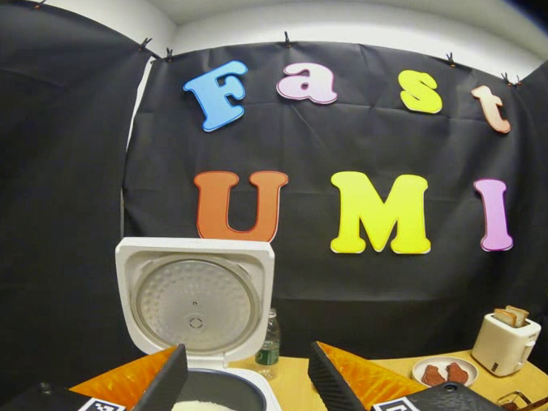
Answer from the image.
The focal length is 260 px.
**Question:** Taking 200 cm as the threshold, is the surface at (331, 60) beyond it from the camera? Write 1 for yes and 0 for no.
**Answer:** 0

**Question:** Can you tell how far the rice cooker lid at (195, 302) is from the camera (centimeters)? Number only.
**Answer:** 35.7

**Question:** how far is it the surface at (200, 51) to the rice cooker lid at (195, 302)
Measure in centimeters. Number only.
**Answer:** 121.6

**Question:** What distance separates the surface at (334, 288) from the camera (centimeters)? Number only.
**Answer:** 76.8

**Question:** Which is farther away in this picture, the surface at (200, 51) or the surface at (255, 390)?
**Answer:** surface at (200, 51)

